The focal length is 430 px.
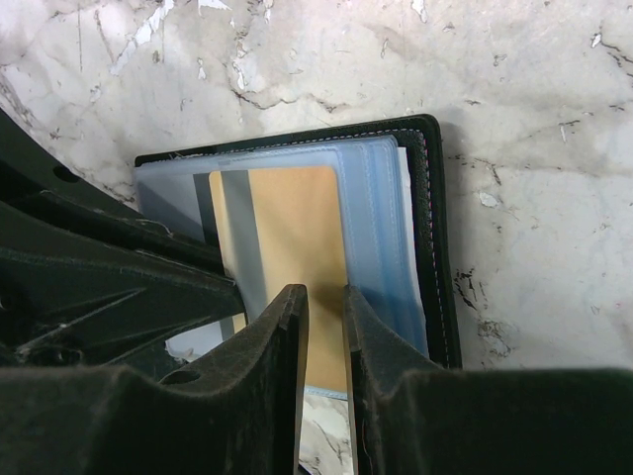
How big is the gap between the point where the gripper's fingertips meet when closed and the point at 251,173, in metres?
0.05

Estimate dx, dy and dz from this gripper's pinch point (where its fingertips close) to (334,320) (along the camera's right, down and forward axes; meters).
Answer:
(0.004, 0.009, 0.000)

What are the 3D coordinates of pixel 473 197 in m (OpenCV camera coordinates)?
(0.046, -0.012, 0.123)

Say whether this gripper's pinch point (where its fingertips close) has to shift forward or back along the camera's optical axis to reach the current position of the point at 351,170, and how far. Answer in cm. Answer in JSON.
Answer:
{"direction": "back", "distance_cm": 2.0}

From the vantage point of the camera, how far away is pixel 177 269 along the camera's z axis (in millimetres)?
160

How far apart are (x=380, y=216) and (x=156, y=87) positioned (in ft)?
0.43

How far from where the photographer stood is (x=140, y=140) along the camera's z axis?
21.5cm

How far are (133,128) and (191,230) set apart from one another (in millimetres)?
71

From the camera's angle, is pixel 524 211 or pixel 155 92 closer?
pixel 524 211

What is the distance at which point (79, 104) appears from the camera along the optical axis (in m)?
0.24

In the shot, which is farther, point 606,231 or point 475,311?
point 475,311

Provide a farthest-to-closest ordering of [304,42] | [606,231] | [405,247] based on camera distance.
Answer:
1. [304,42]
2. [405,247]
3. [606,231]

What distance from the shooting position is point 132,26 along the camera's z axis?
19.9cm

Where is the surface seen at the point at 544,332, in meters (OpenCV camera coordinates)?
(0.066, 0.027, 0.119)

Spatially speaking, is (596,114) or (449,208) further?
(449,208)

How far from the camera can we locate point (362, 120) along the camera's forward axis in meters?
0.14

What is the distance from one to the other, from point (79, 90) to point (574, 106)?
240 millimetres

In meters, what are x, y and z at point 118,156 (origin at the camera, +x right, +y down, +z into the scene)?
(-0.104, -0.043, 0.231)

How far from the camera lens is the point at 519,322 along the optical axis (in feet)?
0.40

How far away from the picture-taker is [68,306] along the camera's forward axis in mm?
161

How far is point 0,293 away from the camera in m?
0.15

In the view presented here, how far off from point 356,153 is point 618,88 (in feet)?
0.22

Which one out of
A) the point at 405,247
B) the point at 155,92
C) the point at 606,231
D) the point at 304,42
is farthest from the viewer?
the point at 155,92

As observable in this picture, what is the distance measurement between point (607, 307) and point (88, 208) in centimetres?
17.3

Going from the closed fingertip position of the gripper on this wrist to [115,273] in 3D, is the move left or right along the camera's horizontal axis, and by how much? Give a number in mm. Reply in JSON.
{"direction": "left", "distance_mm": 73}

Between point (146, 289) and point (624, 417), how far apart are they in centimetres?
15.4

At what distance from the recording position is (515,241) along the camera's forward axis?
0.12 m
